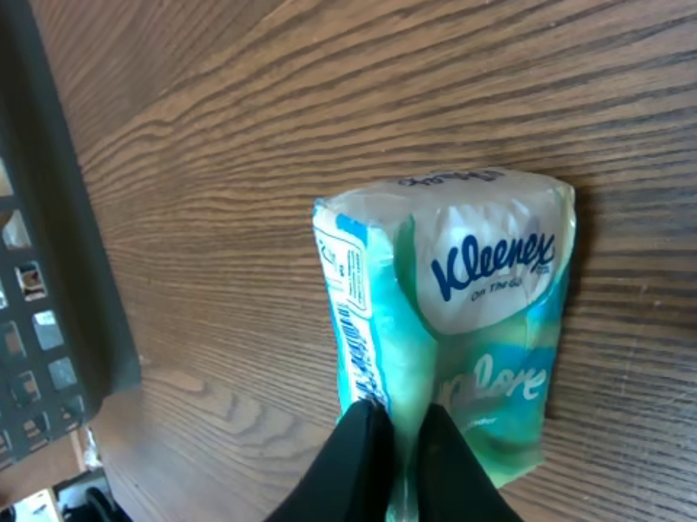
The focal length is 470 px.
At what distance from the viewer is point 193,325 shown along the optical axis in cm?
29.2

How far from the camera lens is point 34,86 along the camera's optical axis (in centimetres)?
35.9

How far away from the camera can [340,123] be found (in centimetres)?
15.2

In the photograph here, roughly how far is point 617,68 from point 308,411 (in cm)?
18.2

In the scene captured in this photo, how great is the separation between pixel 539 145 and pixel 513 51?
0.87 inches

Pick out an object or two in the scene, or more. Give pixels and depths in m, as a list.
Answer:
- tissue pack (455, 319): 0.087 m

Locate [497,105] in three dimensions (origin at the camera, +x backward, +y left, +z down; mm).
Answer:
(-110, -36, -37)

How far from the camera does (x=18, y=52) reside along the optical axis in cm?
35.3

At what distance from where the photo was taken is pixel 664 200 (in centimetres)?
8.7

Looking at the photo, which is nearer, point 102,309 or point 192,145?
point 192,145

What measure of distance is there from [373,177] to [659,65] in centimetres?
8.2

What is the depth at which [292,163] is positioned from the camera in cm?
17.6

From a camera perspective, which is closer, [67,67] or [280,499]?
[280,499]

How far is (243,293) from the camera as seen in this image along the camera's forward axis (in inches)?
9.21

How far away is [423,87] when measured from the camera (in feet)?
0.408

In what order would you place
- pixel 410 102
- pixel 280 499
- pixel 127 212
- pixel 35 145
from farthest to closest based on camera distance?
pixel 35 145
pixel 127 212
pixel 280 499
pixel 410 102

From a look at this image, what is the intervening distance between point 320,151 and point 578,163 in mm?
89

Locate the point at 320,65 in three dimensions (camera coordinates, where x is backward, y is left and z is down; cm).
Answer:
(-15.2, 0.9, -6.2)
